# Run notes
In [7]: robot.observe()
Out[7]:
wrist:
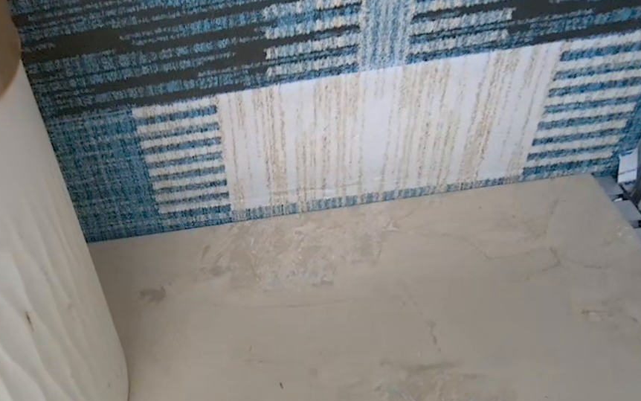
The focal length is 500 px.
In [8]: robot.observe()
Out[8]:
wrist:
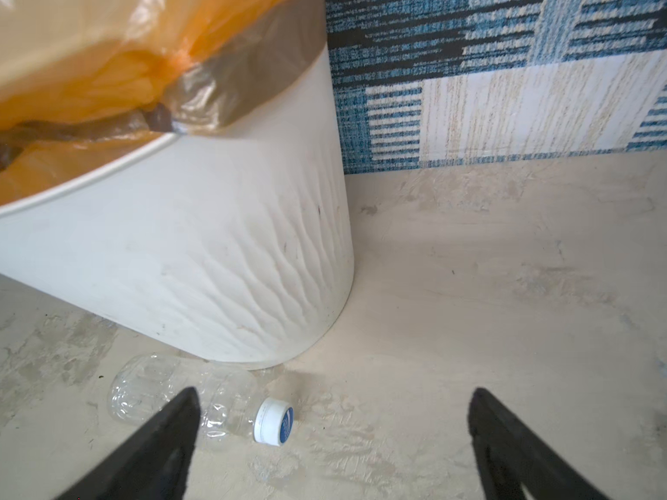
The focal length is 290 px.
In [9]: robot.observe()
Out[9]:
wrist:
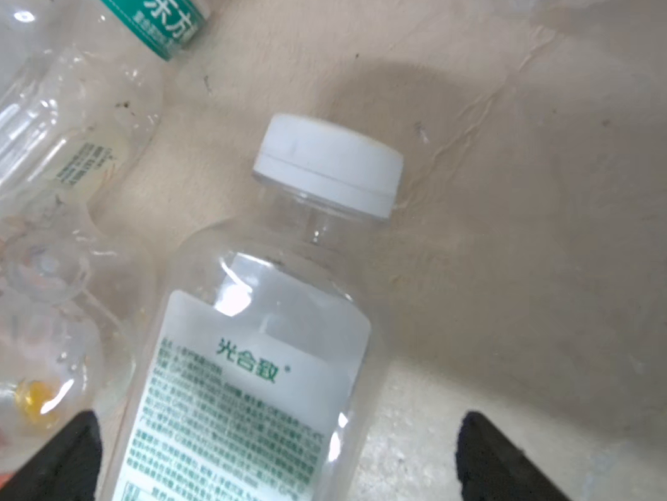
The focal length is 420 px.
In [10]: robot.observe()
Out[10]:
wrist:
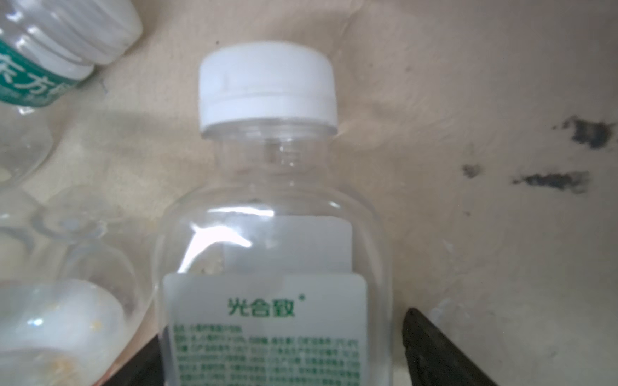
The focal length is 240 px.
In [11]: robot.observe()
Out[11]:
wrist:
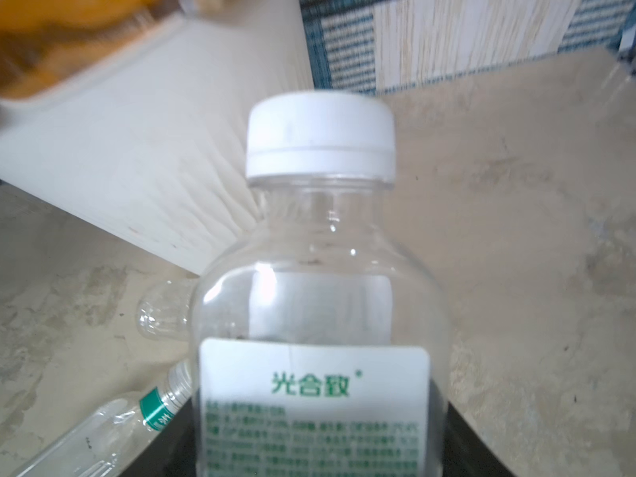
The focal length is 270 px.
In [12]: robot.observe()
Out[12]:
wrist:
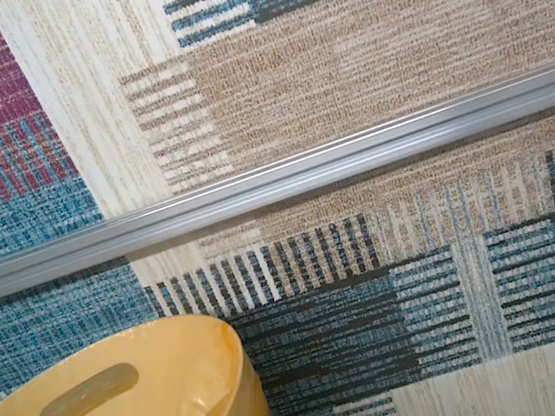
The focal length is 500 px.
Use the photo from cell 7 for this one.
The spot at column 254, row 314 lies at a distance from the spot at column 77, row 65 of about 8.8 in.
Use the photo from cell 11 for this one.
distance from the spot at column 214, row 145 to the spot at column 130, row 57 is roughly 2.1 in
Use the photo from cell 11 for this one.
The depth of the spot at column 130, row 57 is 4.1 in.
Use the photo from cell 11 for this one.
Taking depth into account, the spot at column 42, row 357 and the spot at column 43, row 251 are 7.0 in apart.
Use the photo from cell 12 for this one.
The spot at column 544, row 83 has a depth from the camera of 15.8 in.
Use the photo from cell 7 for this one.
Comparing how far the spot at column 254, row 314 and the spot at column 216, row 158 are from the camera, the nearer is the spot at column 254, row 314.
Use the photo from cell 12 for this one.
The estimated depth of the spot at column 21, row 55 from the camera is 18.8 in.
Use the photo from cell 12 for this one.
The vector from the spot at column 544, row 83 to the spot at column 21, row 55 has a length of 17.9 in.
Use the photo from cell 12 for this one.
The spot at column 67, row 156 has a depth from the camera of 20.1 in.
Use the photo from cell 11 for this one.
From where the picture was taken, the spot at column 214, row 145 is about 6.0 in away.
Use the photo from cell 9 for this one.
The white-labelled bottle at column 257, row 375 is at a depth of 4.3 in.
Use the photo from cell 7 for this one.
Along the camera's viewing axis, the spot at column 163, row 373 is 13.3 in out.
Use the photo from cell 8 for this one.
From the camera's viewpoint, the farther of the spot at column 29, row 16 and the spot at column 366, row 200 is the spot at column 366, row 200.
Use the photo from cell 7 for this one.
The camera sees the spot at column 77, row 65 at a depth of 14.5 in.
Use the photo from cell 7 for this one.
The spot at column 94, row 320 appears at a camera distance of 10.4 in.
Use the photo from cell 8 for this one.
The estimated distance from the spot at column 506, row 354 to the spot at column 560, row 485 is 9.3 in.
